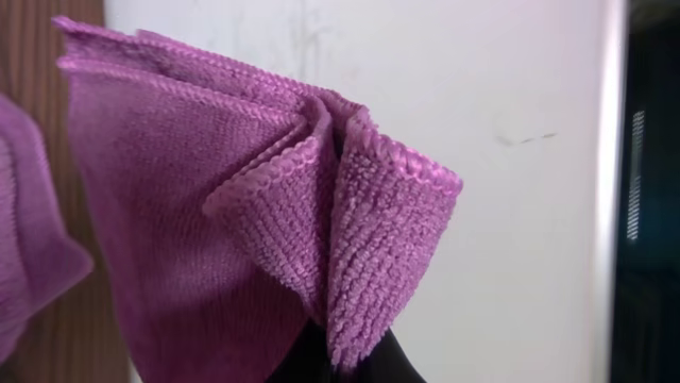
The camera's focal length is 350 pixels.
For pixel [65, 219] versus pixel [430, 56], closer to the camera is pixel [65, 219].
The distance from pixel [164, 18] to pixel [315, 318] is 0.308 m.
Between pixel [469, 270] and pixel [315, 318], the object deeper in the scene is pixel [469, 270].
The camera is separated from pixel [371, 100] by 0.303 m.
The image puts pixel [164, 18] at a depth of 0.285 m.
